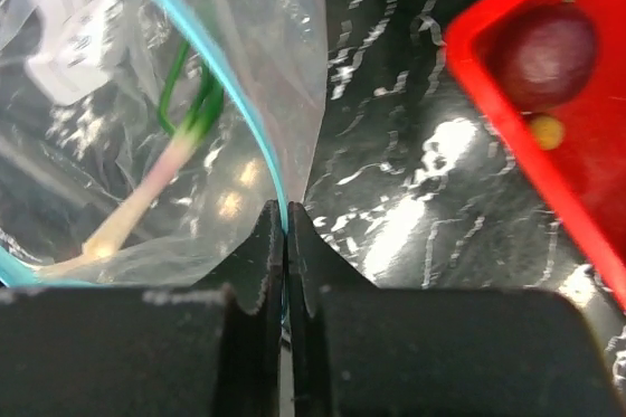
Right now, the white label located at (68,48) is 35.4 centimetres from the gripper tips.
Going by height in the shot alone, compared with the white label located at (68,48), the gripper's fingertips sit lower.
